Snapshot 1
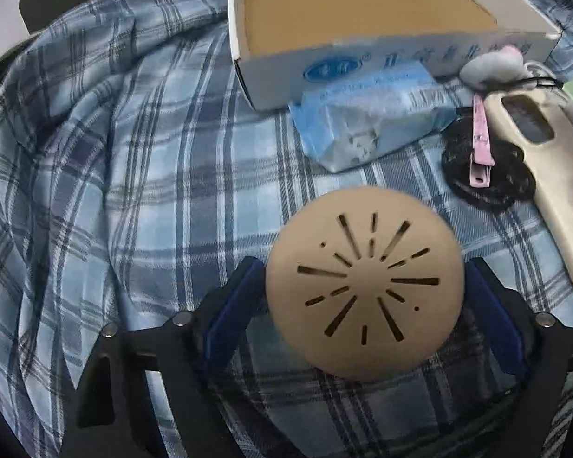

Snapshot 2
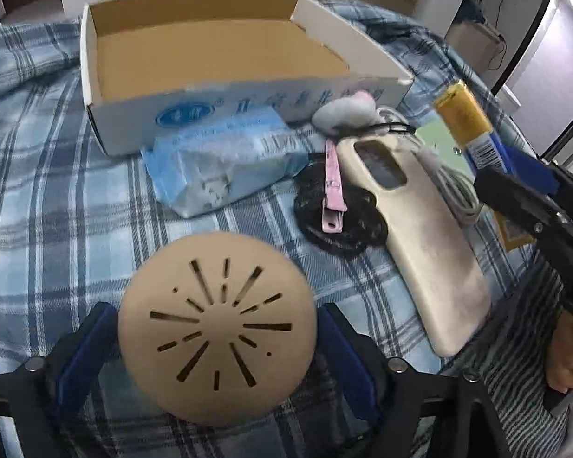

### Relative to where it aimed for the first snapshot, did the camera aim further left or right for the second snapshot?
right

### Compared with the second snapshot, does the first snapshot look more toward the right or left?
left

